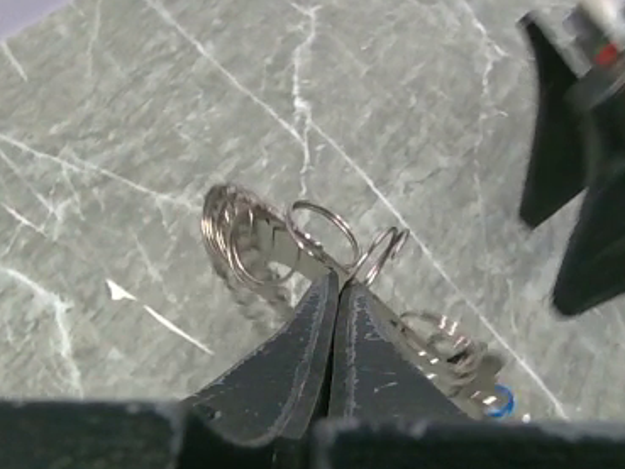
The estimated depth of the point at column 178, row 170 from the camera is 55.5 centimetres.
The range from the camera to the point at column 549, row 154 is 36.6 centimetres.
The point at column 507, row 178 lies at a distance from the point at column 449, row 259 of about 10.3 centimetres.
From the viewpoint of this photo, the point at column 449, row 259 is 50.5 centimetres away.
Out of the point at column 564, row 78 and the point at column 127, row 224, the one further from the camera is the point at column 127, row 224.
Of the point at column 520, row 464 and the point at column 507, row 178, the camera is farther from the point at column 507, row 178.
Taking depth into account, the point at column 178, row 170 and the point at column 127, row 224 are 6.4 centimetres apart.
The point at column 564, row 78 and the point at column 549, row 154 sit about 4.5 centimetres from each other.
